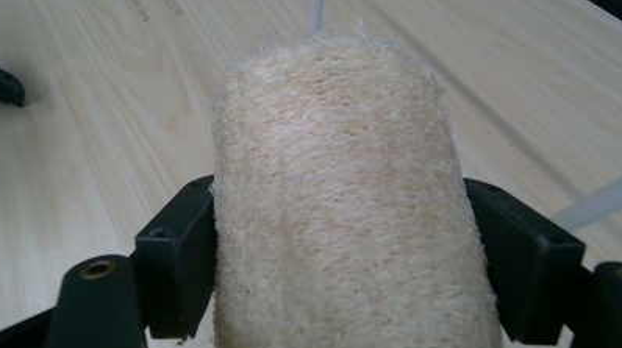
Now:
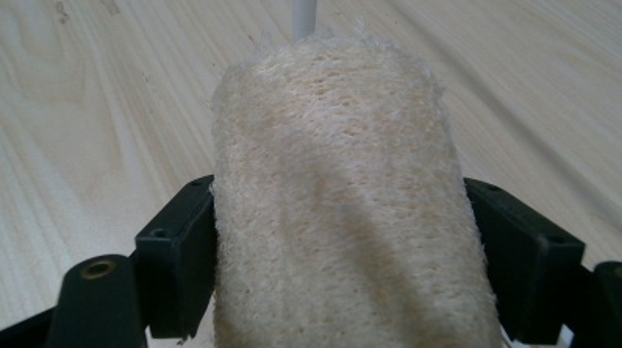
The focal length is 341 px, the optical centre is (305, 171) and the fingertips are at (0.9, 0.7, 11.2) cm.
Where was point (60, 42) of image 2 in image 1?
[144, 34]
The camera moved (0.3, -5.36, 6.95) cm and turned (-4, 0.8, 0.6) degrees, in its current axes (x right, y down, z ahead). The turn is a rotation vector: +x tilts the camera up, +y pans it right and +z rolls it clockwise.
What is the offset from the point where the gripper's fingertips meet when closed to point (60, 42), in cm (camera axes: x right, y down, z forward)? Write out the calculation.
In image 1: (144, 34)
Lens distortion: small
With the camera's turn undone = (144, 34) rotated by (4, -0.8, -0.6) degrees = (131, 6)
Parallax in x = 131 - 60 = 71 px
Pixels from centre = 131 - 305 = -174 px
Depth = (focal length * move right - pixels from centre * move ahead) / parallax = (341 * 0.3 - (-174) * 6.95) / 71 = (102.3 - (-1209.3)) / 71 = 1311.6 / 71 = 18.5 cm
Right of the camera: about -13.5 cm
Down from the camera: about -7.1 cm
Offset = (right, down, depth) - fingertips = (-13.5, -7.1, 18.5) - (0.9, 0.7, 11.2) = (-14.4, -7.8, 7.3) cm
Would closing now pinch that exact spot? no
